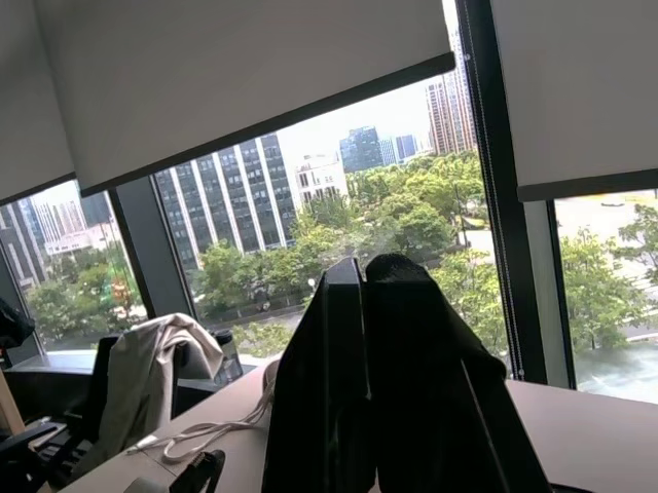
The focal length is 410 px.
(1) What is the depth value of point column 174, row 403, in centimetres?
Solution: Roughly 99.8 cm
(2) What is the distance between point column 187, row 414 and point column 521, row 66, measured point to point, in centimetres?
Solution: Roughly 80.5 cm
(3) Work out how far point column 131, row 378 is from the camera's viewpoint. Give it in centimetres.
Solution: Roughly 100.8 cm
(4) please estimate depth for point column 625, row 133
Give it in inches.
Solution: Roughly 21.1 in
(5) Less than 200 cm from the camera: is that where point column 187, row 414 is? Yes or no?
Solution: Yes
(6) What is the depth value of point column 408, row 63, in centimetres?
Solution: Roughly 68.4 cm
